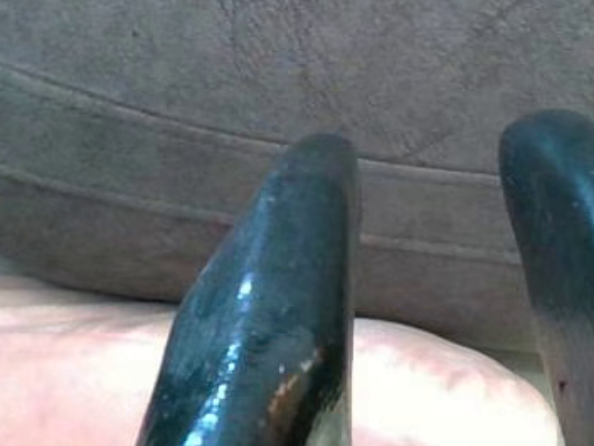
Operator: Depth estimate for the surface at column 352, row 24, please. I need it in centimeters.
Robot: 21.3 centimeters.
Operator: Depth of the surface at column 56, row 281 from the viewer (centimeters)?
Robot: 34.1 centimeters.
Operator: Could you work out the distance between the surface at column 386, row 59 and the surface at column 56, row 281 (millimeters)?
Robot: 212 millimeters.
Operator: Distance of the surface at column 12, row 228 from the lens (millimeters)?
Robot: 296 millimeters.
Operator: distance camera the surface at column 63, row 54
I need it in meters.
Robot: 0.236 meters.
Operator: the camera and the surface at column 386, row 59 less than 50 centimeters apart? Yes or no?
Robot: Yes.
